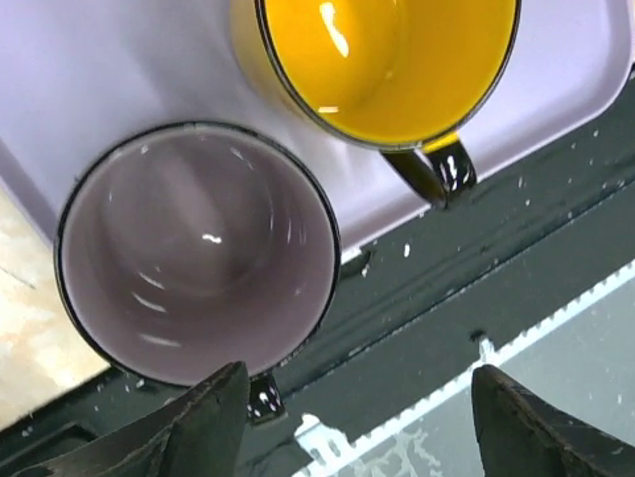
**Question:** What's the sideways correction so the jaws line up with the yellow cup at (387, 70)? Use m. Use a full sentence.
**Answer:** Measured left/right from the fingertips, the yellow cup at (387, 70) sits 0.01 meters right.

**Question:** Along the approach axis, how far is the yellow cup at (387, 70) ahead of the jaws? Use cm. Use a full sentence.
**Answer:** Along the tool axis, the yellow cup at (387, 70) sits beyond the tool tip by 15 centimeters.

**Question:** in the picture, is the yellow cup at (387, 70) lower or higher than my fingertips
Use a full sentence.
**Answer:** In the picture, the yellow cup at (387, 70) appears higher than the fingertips.

